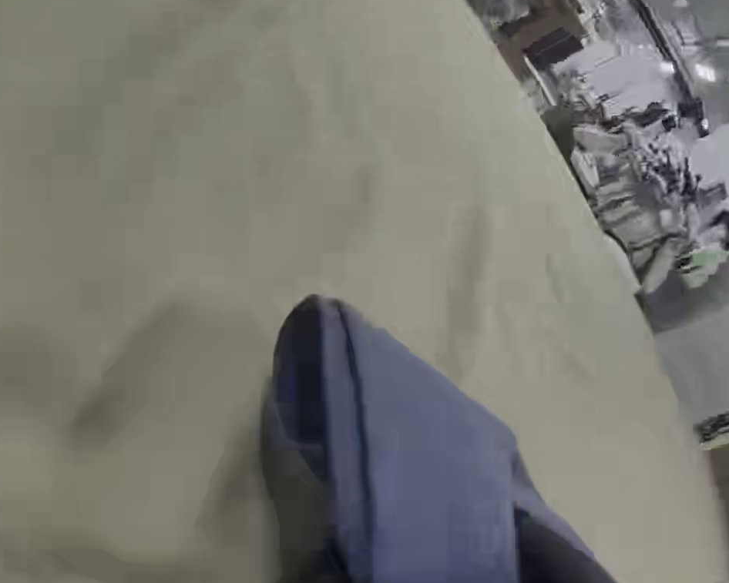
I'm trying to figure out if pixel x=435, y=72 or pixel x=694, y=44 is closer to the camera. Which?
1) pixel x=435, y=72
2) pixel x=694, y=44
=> 1
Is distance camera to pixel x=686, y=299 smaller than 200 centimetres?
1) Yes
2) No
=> 2
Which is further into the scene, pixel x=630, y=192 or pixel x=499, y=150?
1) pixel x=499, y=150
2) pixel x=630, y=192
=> 2
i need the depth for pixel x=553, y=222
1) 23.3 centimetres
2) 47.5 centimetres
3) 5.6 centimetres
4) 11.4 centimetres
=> 2
